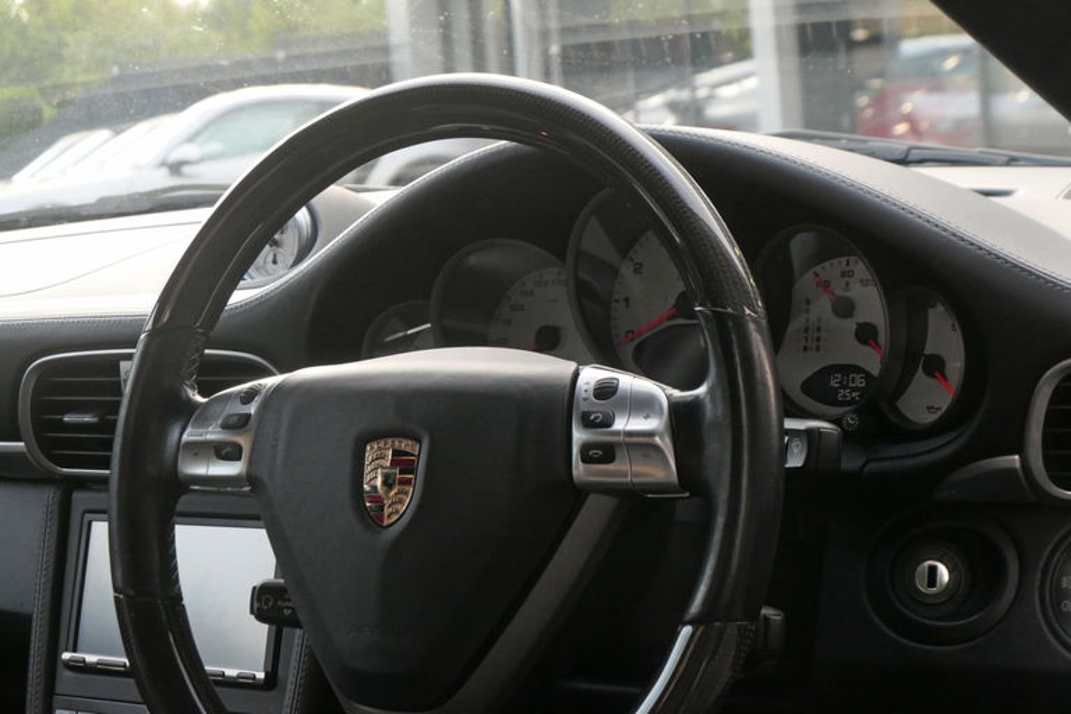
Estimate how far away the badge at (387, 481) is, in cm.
99.0
